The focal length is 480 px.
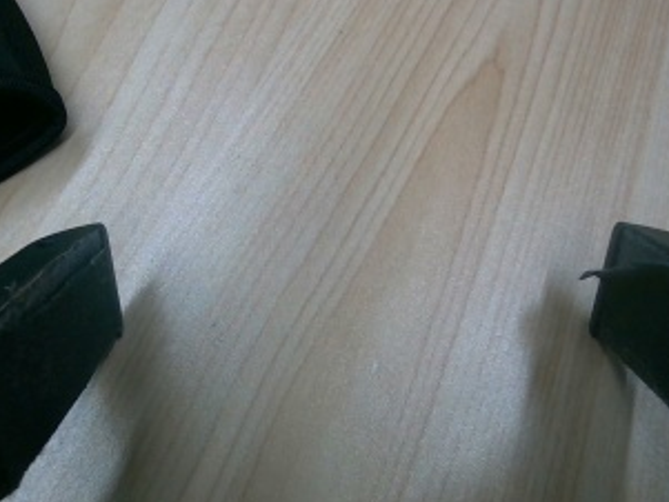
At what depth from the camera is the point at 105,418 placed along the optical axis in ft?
0.29

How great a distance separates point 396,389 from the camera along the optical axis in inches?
3.62

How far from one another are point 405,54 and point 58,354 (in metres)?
0.10

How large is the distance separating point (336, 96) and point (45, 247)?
0.07m

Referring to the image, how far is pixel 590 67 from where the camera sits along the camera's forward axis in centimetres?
12.3

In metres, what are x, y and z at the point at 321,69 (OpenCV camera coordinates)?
(-0.003, -0.045, 0.121)

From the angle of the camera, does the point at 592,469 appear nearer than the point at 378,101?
Yes

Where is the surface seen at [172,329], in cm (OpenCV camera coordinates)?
(-3.2, 1.6, 9.5)

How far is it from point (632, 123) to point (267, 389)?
105 mm

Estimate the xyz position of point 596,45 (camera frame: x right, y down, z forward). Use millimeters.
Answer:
(68, -53, 126)

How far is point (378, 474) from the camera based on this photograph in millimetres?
86

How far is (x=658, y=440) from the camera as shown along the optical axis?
0.09 meters

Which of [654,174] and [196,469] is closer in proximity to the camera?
[196,469]

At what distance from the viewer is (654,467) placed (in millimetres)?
89

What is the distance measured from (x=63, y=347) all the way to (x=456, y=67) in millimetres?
106

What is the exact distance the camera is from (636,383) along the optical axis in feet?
0.31

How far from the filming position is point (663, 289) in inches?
2.70

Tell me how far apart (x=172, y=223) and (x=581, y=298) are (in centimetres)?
8.7

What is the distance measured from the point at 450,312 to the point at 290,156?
4.9cm

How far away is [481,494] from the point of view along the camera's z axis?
3.38 inches

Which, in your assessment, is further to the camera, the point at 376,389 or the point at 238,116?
the point at 238,116
